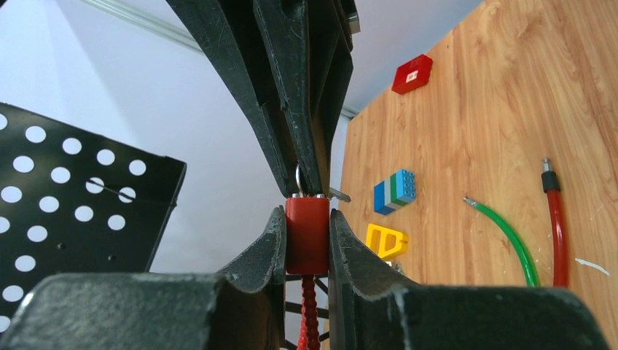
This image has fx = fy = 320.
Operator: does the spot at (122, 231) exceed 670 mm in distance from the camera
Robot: no
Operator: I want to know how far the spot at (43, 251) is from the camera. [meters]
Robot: 0.430 m
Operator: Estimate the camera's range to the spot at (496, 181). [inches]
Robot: 18.7 in
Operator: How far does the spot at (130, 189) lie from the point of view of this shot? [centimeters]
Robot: 45.6 cm
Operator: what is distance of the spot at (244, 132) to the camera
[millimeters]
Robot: 904 mm
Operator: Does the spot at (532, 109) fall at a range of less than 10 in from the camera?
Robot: no
